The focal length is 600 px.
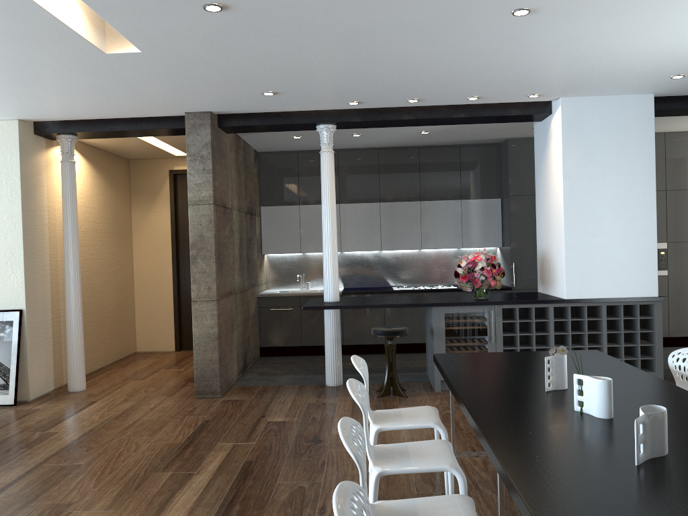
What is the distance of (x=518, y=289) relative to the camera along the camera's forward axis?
838 centimetres

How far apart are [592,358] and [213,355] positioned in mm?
3785

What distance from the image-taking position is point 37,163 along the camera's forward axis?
6640 millimetres

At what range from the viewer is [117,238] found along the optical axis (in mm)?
8710

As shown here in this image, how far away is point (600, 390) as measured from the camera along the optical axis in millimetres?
2695

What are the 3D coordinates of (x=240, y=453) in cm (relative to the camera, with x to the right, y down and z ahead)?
(-78, 148, 451)

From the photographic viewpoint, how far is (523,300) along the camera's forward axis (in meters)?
6.12

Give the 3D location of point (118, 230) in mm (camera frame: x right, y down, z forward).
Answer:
(-3308, -409, 8745)

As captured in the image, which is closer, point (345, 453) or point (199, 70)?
point (345, 453)

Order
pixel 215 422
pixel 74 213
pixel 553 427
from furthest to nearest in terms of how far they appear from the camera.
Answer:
pixel 74 213, pixel 215 422, pixel 553 427

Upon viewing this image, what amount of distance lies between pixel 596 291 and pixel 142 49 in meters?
4.79

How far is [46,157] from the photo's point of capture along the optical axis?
6812 millimetres

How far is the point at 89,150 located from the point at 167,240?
6.15 feet

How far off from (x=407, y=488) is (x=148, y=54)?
3527 millimetres

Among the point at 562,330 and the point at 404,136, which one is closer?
the point at 562,330

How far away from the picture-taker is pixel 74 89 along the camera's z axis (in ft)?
17.2

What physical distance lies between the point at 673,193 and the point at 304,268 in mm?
5391

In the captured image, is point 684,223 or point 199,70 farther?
point 684,223

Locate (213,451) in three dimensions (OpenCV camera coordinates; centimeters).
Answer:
(-100, 149, 459)

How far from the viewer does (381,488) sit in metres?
3.79

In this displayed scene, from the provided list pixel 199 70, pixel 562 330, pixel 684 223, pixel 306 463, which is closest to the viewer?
pixel 306 463

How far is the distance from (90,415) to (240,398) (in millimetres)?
1443

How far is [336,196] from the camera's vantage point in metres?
8.85
